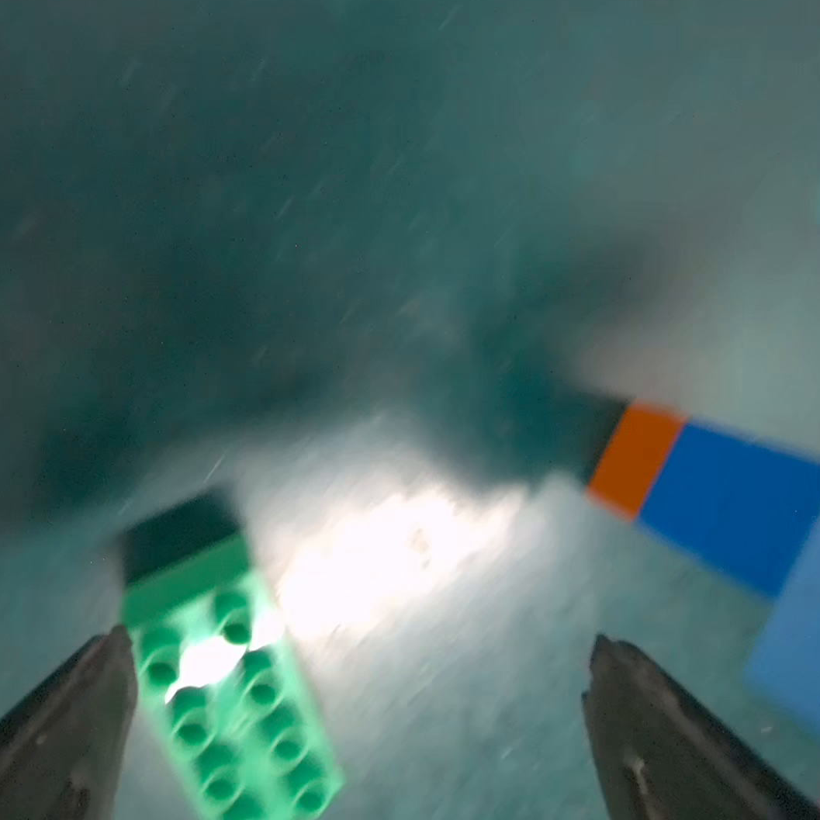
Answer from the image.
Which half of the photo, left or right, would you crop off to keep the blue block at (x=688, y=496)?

left

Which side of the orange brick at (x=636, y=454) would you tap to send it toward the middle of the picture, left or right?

right

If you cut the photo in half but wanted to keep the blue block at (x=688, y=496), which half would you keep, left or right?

right

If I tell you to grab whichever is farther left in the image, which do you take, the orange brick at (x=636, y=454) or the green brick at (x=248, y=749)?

the green brick

